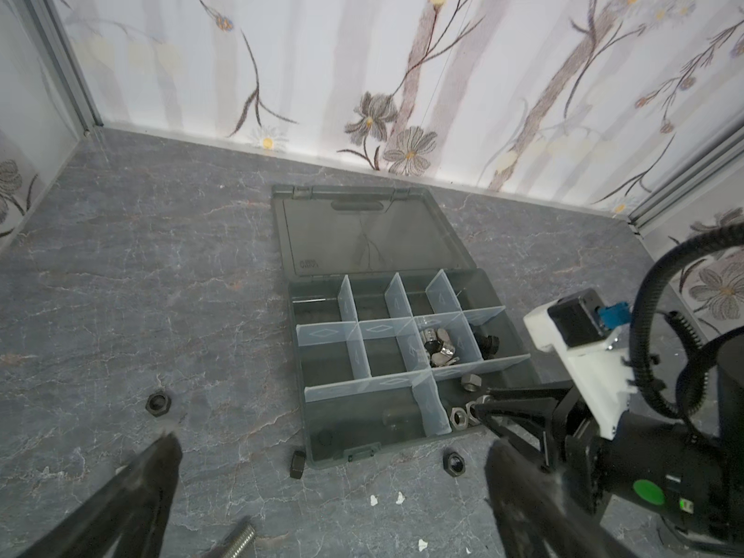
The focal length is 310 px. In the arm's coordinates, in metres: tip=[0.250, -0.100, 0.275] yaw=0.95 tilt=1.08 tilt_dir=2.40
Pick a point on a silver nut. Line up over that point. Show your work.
Silver nut: pixel (457, 415)
Spot straight below the gripper: (270, 490)
Offset right in the image ≈ 0.220 m
Offset up in the image ≈ 0.072 m
Image right, in the arm's axes = (cos(yaw), sin(yaw)) = (cos(0.95), sin(0.95)) = (0.582, 0.813)
Image up, in the arm's axes = (-sin(yaw), cos(yaw)) = (-0.813, 0.582)
Move = offset right × image right + offset up × image up = 0.220 × (0.582, 0.813) + 0.072 × (-0.813, 0.582) = (0.070, 0.221) m
New position = tip + move = (0.250, -0.100) + (0.070, 0.221) = (0.320, 0.121) m
Length of the move = √(0.070² + 0.221²) = 0.232 m
Lined up already (within 0.02 m)? 0.232 ≥ 0.02, so no
